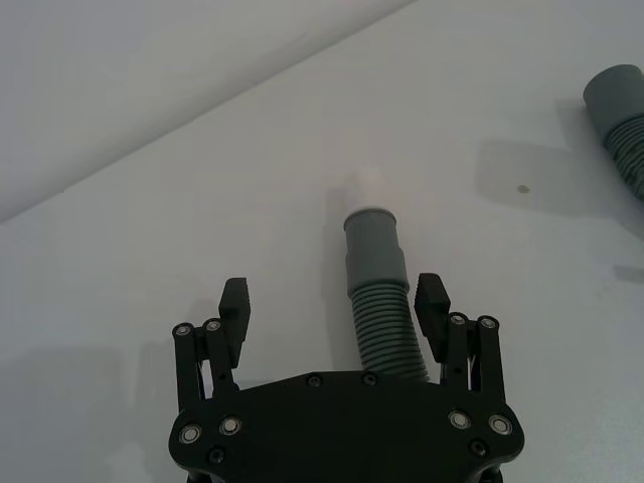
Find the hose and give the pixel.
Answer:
(377,292)

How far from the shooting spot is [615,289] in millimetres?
154

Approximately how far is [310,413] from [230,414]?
0.061 ft

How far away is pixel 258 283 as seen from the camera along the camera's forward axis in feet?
0.546

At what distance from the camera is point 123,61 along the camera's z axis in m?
0.212

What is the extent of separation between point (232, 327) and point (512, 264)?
0.366 ft

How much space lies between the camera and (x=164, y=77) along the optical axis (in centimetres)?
23.1

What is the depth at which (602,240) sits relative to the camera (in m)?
0.167

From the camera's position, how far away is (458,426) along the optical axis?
0.091 m

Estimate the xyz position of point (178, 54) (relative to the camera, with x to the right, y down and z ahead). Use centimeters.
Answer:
(-8.4, -10.5, 22.8)

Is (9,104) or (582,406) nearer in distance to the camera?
(582,406)

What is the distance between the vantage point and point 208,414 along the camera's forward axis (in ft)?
0.302

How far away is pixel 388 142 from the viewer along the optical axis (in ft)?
0.654

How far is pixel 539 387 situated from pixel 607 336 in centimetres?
3.6

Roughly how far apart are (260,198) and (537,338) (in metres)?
0.129

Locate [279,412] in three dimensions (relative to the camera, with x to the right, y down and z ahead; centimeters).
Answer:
(-1.0, 4.2, 9.3)

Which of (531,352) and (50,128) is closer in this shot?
(531,352)

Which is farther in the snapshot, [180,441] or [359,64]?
[359,64]
